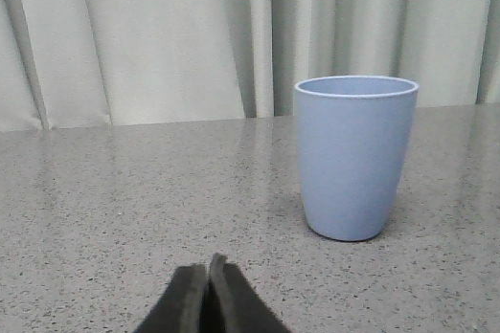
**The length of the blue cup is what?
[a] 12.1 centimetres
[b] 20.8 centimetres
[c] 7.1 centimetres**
[a] 12.1 centimetres

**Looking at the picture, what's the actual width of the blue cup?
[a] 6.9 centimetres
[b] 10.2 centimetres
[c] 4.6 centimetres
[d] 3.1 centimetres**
[a] 6.9 centimetres

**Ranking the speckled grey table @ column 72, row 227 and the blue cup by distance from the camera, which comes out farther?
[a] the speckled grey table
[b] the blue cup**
[a] the speckled grey table

